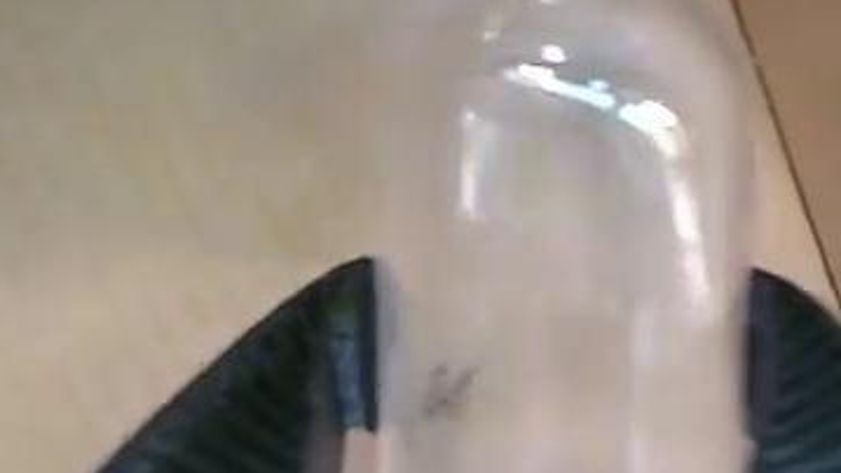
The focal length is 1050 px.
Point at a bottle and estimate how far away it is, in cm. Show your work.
Position in the image: (563, 453)
Edge pixels: (387, 237), (743, 243)
Size in pixels = √((743 − 387)² + (243 − 237)²) = 356 px
Physical size ≈ 4.6 cm
Distance = focal length × physical size ÷ size in pixels = 1050 × 4.6 ÷ 356 = 13.6 cm
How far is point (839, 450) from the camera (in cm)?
9.8
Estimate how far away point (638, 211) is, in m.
0.130
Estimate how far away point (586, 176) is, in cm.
12.9
